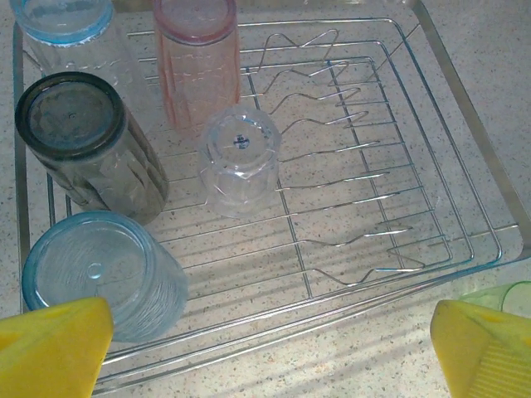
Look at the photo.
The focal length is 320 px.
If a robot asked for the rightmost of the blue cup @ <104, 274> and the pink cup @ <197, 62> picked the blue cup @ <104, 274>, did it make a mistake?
yes

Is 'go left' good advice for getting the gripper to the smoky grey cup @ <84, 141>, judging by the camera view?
yes

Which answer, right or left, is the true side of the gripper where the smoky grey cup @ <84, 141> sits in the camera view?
left

